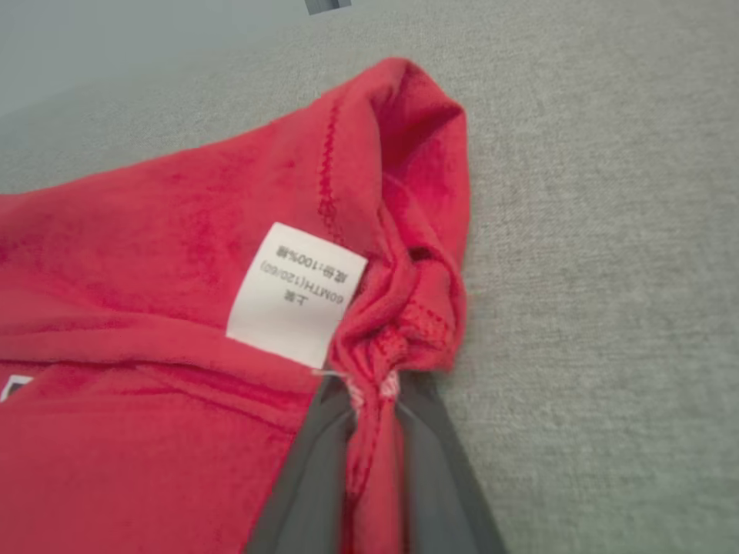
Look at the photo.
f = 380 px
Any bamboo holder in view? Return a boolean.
false
